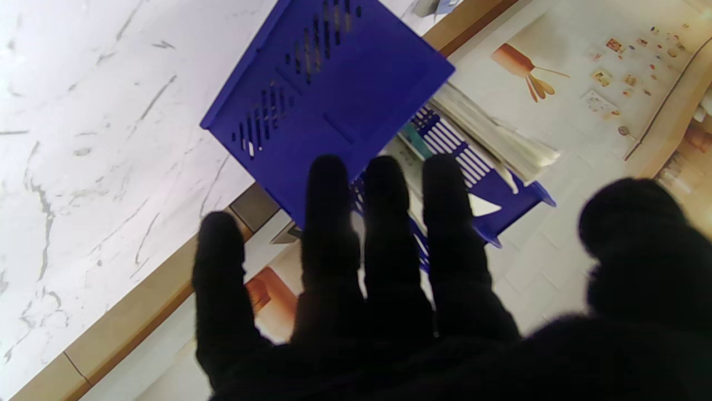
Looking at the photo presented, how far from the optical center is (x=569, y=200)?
1.938 ft

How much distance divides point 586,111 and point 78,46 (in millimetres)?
734

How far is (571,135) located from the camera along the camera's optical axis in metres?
0.581

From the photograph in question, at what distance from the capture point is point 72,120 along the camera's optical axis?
0.178 meters

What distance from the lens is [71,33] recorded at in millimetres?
143

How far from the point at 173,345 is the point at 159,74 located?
0.486 m

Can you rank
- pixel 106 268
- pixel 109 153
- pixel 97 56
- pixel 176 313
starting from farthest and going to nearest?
pixel 176 313, pixel 106 268, pixel 109 153, pixel 97 56

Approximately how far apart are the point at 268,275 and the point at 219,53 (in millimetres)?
395

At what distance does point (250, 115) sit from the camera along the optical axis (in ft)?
0.770

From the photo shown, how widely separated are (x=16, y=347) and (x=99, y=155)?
292mm

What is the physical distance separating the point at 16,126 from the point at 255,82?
0.449 feet

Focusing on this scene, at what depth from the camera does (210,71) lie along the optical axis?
9.31 inches

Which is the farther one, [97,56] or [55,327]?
[55,327]

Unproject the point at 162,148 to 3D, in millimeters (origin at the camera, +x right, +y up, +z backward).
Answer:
(-160, 45, -263)

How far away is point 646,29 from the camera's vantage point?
22.03 inches

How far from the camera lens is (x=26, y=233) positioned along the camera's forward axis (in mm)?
217

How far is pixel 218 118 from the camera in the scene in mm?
246

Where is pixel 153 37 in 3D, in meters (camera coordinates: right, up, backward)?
(-0.114, 0.097, -0.178)

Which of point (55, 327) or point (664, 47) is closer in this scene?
point (55, 327)

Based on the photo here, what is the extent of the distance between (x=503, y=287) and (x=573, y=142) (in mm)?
311

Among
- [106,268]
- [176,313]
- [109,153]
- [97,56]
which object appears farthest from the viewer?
[176,313]

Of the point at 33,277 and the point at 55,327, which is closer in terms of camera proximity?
the point at 33,277

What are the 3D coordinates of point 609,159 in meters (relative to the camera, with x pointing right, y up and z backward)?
(0.511, 0.082, -0.584)
